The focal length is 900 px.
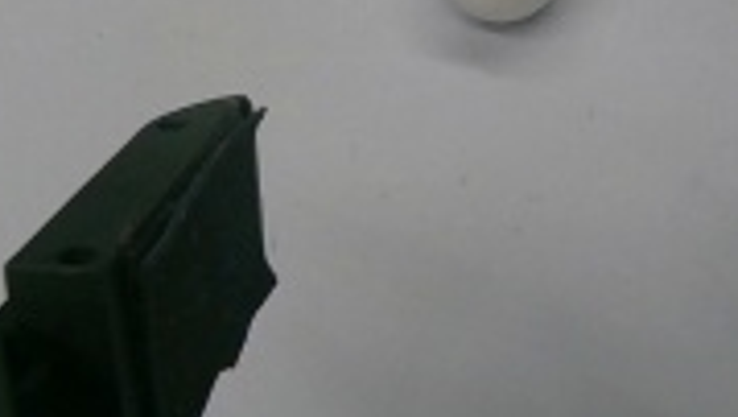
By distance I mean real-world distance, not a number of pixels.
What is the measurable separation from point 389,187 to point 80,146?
0.069 metres

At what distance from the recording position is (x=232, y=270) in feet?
0.293

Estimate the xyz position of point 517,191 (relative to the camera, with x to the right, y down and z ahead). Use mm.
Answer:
(26, -3, 156)

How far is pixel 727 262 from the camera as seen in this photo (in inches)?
5.42

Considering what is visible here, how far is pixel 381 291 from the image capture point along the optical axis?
0.496ft

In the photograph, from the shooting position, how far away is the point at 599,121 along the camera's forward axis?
0.161 metres

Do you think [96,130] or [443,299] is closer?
[443,299]

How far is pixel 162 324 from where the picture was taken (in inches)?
2.88

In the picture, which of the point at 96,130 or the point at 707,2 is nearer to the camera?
the point at 707,2

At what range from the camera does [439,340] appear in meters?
0.143

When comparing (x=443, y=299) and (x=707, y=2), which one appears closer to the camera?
(x=443, y=299)

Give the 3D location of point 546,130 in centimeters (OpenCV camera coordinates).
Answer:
(3.3, -1.5, 16.2)

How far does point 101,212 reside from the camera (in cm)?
7.5

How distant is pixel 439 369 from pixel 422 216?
2.9 centimetres

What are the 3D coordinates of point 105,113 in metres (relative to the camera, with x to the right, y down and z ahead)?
(-0.054, -0.020, 0.196)

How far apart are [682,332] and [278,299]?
0.066 meters

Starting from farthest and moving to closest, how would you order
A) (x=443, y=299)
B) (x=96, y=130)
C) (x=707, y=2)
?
1. (x=96, y=130)
2. (x=707, y=2)
3. (x=443, y=299)

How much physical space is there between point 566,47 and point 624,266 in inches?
2.04

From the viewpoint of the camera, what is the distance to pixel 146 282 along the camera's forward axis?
0.230 feet

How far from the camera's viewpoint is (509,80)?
0.172 metres

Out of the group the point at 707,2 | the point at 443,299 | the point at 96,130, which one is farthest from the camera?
the point at 96,130

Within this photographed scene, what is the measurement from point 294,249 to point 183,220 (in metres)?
0.085

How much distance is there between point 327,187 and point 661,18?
0.074m
